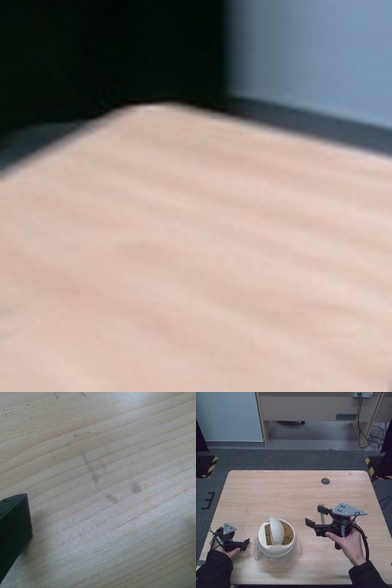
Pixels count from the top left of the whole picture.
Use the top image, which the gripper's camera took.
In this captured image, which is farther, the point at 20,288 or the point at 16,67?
the point at 16,67

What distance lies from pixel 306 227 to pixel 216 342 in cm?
12.3

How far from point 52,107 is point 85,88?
77 millimetres

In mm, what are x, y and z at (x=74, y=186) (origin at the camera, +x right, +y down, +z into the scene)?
(-93, -7, 597)

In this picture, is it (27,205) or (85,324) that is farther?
(27,205)

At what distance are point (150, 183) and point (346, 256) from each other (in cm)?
16.6

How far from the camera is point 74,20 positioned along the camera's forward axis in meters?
1.596

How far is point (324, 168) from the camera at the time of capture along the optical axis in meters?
0.578

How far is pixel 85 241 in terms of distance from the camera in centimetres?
52.5

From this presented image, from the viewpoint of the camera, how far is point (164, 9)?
5.342ft

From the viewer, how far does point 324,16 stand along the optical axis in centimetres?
177.0

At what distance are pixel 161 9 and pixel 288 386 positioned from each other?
132.7cm

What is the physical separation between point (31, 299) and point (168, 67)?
4.124 ft

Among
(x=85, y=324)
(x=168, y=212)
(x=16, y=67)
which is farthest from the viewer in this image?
(x=16, y=67)

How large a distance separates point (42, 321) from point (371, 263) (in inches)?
7.56

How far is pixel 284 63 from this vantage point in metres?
1.881

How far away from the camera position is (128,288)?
18.61 inches

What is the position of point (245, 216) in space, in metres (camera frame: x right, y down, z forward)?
(0.030, 0.014, 0.533)

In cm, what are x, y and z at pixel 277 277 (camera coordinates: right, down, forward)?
(4.5, 4.8, 47.0)

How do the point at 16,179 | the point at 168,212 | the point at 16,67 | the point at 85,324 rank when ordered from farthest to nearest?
1. the point at 16,67
2. the point at 16,179
3. the point at 168,212
4. the point at 85,324

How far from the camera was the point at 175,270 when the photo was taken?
484 mm

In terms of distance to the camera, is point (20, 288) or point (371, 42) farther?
point (371, 42)

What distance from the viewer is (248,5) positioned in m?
1.879
